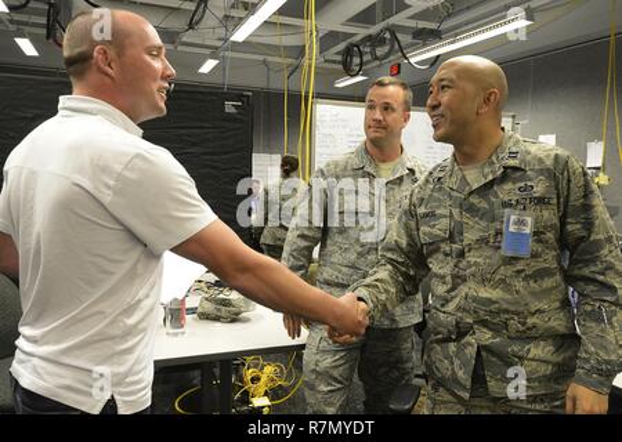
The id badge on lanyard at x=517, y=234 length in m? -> 0.13 metres
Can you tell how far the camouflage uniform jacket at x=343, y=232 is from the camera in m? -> 2.58 metres
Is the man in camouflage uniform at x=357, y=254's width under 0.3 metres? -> no
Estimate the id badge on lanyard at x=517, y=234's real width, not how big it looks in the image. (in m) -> 0.08 metres
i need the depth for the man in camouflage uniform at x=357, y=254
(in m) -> 2.53 metres
